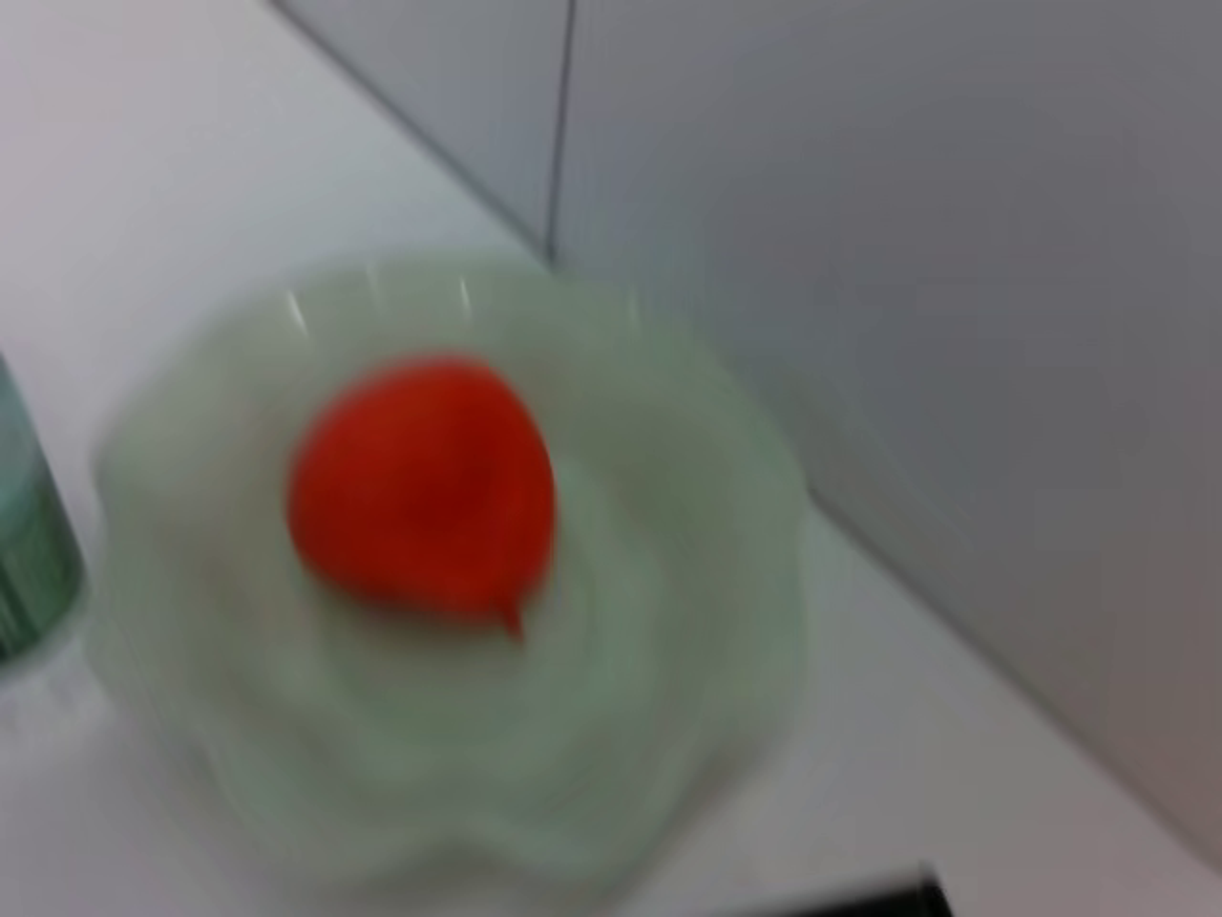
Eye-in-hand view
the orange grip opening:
8 cm.
